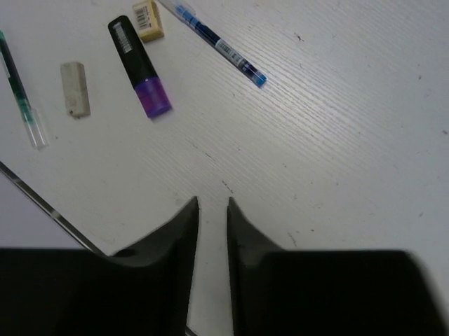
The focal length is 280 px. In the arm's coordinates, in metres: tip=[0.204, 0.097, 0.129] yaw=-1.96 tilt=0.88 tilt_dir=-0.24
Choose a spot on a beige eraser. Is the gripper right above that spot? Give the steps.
Beige eraser: at (72, 71)
Spot straight below the gripper: (239, 186)
Gap right in the image ≈ -0.173 m
Gap up in the image ≈ 0.117 m
Image right, in the arm's axes = (cos(yaw), sin(yaw)) = (cos(-1.96), sin(-1.96)) = (-0.379, -0.925)
Image up, in the arm's axes = (-sin(yaw), cos(yaw)) = (0.925, -0.379)
Move = gap right × image right + gap up × image up = -0.173 × (-0.379, -0.925) + 0.117 × (0.925, -0.379) = (0.174, 0.116) m
Goal = tip + move = (0.204, 0.097) + (0.174, 0.116) = (0.378, 0.213) m
Distance to move = √(0.174² + 0.116²) = 0.209 m
Lined up (within 0.02 m)? 0.209 ≥ 0.02, so no
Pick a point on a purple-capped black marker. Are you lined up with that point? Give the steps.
Purple-capped black marker: at (145, 82)
Spot straight below the gripper: (239, 186)
Gap right in the image ≈ -0.090 m
Gap up in the image ≈ 0.100 m
Image right, in the arm's axes = (cos(yaw), sin(yaw)) = (cos(-1.96), sin(-1.96)) = (-0.379, -0.925)
Image up, in the arm's axes = (-sin(yaw), cos(yaw)) = (0.925, -0.379)
Move = gap right × image right + gap up × image up = -0.090 × (-0.379, -0.925) + 0.100 × (0.925, -0.379) = (0.127, 0.045) m
Goal = tip + move = (0.204, 0.097) + (0.127, 0.045) = (0.331, 0.142) m
Distance to move = √(0.127² + 0.045²) = 0.135 m
Lined up (within 0.02 m)? 0.135 ≥ 0.02, so no
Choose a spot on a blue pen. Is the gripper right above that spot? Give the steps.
Blue pen: at (248, 68)
Spot straight below the gripper: (239, 186)
Gap right in the image ≈ 0.009 m
Gap up in the image ≈ 0.111 m
Image right, in the arm's axes = (cos(yaw), sin(yaw)) = (cos(-1.96), sin(-1.96)) = (-0.379, -0.925)
Image up, in the arm's axes = (-sin(yaw), cos(yaw)) = (0.925, -0.379)
Move = gap right × image right + gap up × image up = 0.009 × (-0.379, -0.925) + 0.111 × (0.925, -0.379) = (0.099, -0.050) m
Goal = tip + move = (0.204, 0.097) + (0.099, -0.050) = (0.303, 0.047) m
Distance to move = √(0.099² + (-0.050)²) = 0.111 m
Lined up (within 0.02 m)? 0.111 ≥ 0.02, so no
